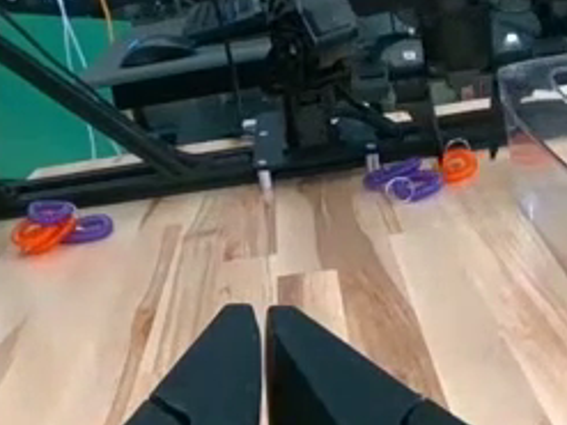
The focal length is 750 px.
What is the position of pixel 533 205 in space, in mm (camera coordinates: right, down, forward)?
(184, -5, 585)

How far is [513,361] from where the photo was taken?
421 mm

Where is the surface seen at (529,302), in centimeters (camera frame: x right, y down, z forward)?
(14.8, 5.5, 47.8)

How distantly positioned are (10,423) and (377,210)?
35.4cm

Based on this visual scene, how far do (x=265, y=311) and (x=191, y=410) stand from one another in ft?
1.453

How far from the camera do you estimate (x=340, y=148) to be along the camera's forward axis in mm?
760

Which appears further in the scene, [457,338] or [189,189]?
[189,189]

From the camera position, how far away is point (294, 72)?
727mm

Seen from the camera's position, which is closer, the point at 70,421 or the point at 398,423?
the point at 398,423

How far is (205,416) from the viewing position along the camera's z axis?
7.1 centimetres

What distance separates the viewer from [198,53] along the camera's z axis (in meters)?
1.133

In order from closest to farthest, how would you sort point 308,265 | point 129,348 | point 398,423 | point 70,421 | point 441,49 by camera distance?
point 398,423
point 70,421
point 129,348
point 308,265
point 441,49

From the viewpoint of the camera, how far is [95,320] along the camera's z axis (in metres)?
0.533

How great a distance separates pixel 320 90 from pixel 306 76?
0.077 feet

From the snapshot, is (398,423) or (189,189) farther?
(189,189)

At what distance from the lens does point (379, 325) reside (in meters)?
0.474

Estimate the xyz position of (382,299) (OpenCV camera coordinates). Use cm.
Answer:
(6.3, 5.7, 50.5)

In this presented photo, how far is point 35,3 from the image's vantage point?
3.521m

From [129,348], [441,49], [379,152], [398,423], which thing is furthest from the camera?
[379,152]

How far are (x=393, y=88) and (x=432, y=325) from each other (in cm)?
27.3

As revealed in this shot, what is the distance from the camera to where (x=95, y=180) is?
0.798 meters

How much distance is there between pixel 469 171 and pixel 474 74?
94mm

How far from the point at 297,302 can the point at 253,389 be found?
44.1 centimetres
